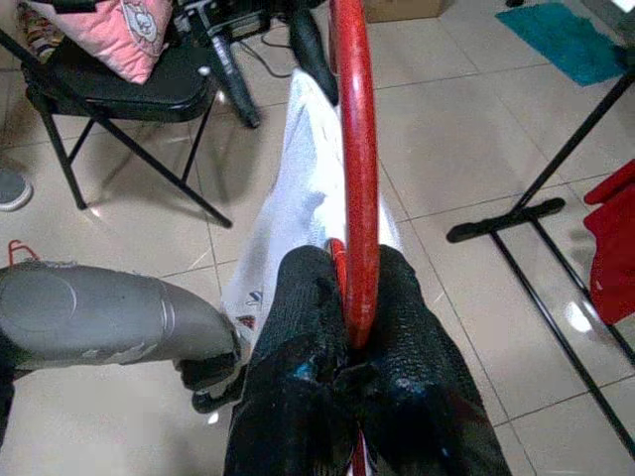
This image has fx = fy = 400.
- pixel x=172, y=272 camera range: 1.026 m.
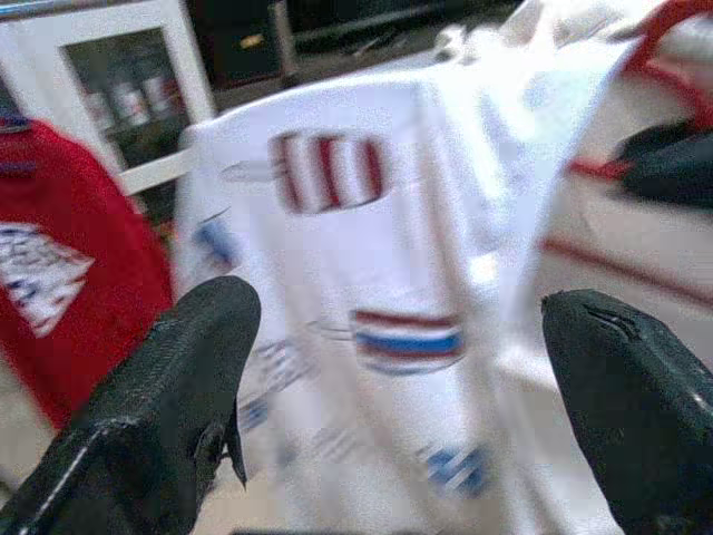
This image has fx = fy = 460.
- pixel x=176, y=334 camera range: 0.070 m.
